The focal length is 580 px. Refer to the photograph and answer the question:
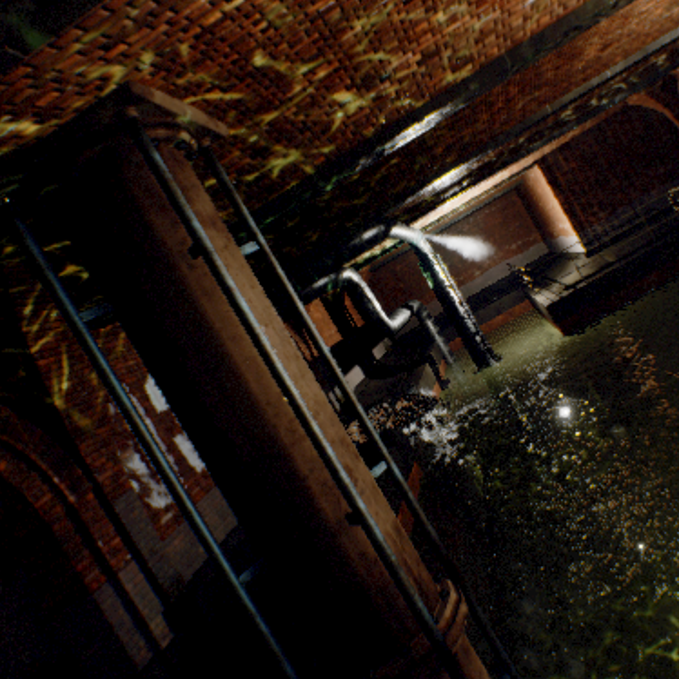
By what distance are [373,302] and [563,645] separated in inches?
373

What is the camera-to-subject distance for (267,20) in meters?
3.89

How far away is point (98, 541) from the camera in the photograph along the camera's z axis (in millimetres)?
7669

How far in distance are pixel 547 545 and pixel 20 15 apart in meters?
15.9

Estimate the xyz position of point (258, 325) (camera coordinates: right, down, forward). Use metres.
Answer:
(-0.51, -0.10, 3.96)

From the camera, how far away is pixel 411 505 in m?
4.99

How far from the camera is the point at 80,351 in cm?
787

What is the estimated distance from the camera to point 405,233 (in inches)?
657

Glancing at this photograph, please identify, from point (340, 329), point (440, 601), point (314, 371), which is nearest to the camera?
point (440, 601)

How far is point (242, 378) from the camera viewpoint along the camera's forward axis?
415 cm

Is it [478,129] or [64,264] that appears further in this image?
[478,129]

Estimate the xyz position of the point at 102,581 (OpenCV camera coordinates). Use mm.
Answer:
(-2809, 2920, 7630)

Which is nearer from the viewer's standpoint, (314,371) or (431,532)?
(431,532)

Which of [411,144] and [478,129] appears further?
[478,129]

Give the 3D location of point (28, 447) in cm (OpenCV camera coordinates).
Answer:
(-361, 125, 746)

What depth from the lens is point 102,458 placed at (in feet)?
26.8

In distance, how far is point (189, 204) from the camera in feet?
14.1

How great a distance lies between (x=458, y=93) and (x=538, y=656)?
414 inches

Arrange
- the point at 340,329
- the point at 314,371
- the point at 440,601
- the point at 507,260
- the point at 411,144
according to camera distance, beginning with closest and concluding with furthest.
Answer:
the point at 440,601 < the point at 411,144 < the point at 314,371 < the point at 340,329 < the point at 507,260

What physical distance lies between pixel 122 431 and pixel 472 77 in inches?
274

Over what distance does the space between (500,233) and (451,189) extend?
15394mm

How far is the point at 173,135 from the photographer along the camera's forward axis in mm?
4308

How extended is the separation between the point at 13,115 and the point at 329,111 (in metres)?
3.07
